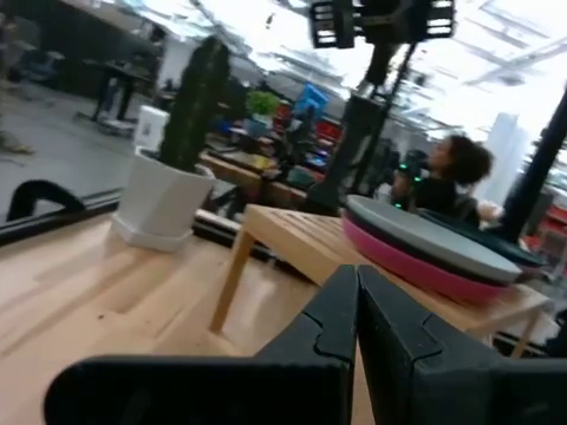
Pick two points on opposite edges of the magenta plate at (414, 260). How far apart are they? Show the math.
True size ≈ 15.0 cm
Edge pixels: (348, 238), (492, 300)
Size in pixels = √((492 - 348)² + (300 - 238)²) = 157 px
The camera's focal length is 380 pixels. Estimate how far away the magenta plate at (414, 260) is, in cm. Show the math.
Depth = focal length × true size / size in pixels = 380 × 15.0 / 157 = 36.3 cm
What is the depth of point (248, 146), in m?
2.295
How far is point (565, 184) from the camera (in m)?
4.470
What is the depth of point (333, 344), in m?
0.062
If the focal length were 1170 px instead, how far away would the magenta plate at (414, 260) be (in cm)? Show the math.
Depth = focal length × true size / size in pixels = 1170 × 15.0 / 157 = 111.8 cm
